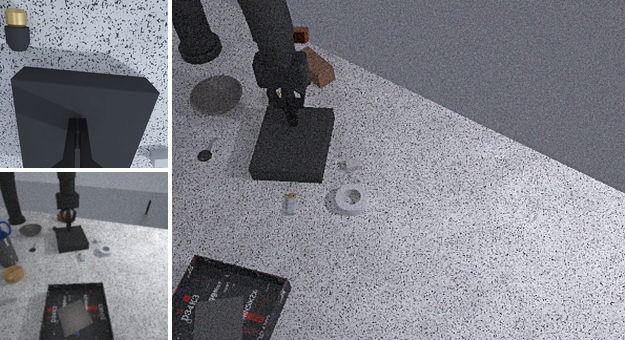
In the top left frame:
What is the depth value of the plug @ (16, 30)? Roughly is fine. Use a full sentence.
From where the picture was taken, the plug @ (16, 30) is about 12cm away.
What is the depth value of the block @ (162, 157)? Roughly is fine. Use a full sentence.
From where the picture was taken, the block @ (162, 157) is about 19cm away.
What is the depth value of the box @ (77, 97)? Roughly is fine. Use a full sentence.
From where the picture was taken, the box @ (77, 97) is about 13cm away.
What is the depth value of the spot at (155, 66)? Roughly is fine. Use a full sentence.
From where the picture was taken, the spot at (155, 66) is about 15cm away.
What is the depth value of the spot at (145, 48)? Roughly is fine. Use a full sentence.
From where the picture was taken, the spot at (145, 48) is about 14cm away.
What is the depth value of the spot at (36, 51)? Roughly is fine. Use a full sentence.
From where the picture was taken, the spot at (36, 51) is about 14cm away.
